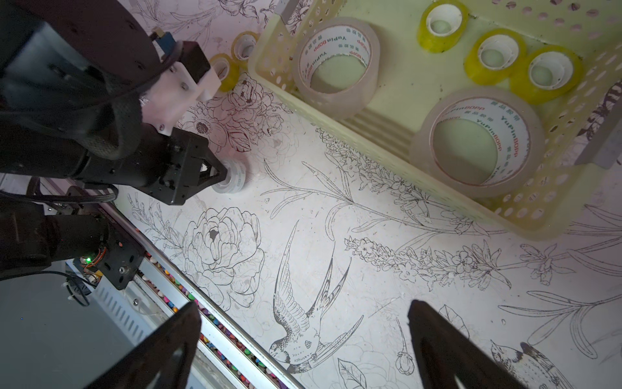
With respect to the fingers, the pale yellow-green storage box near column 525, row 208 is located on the right.
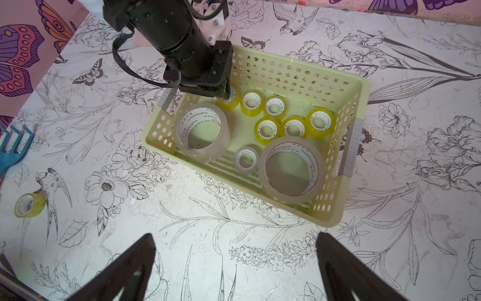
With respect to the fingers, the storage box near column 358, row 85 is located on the right.
